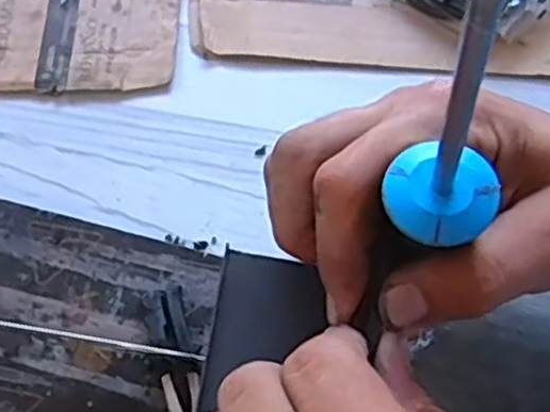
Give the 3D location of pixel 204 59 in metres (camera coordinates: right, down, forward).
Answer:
(-0.092, -0.189, 0.960)

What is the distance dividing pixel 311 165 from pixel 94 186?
0.73 meters

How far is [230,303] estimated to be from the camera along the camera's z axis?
0.776 ft

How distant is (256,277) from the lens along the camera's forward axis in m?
0.24

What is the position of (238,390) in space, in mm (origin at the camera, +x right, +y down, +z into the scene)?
(-9, 45, 176)

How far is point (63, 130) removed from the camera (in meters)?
0.94

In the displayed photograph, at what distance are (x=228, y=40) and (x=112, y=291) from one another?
355 mm

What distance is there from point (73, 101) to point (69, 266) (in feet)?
0.74

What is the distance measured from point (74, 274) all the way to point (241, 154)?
0.819 feet

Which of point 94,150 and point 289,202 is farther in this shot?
point 94,150

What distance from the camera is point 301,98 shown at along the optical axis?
937 millimetres

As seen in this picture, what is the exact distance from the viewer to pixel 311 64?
954 millimetres

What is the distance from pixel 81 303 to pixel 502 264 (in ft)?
2.32

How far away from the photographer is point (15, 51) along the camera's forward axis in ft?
3.20

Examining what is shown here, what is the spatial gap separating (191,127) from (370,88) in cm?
23.3

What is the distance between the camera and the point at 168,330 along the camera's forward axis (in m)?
0.81

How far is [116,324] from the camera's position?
831 millimetres

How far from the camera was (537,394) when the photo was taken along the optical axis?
0.41 m

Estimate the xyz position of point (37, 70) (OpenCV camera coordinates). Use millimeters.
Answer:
(-309, -175, 960)
